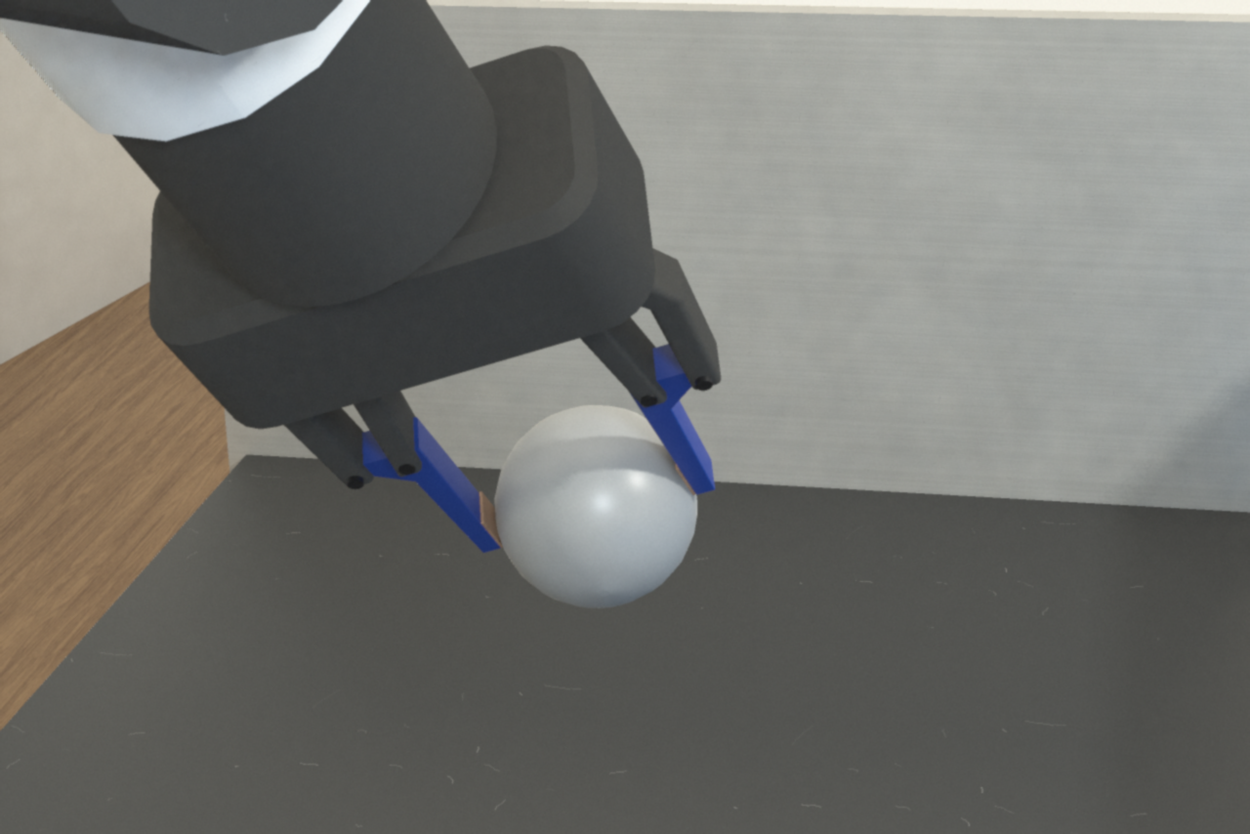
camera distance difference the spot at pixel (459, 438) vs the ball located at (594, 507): 0.84 metres
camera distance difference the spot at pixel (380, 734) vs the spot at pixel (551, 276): 0.63 metres
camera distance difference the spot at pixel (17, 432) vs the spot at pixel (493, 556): 2.50 metres
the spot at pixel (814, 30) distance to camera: 1.34 metres
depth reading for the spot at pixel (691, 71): 1.36 metres
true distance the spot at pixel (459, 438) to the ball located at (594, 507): 0.84 metres
